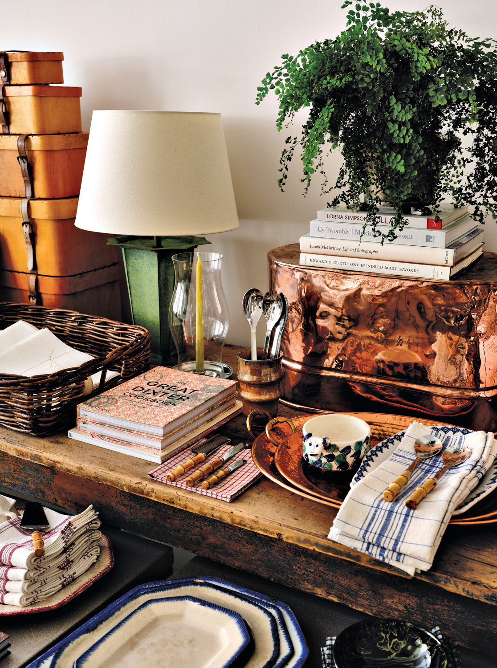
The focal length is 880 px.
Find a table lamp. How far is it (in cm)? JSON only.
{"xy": [155, 201], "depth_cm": 167.3}
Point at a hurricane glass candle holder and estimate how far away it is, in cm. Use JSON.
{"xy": [189, 312], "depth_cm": 173.4}
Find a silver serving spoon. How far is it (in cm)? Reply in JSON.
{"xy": [253, 315], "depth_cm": 158.6}
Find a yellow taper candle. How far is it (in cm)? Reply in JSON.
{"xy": [199, 322], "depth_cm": 170.9}
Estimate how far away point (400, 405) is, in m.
1.564
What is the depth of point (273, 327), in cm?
156.5
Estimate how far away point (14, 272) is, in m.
2.039
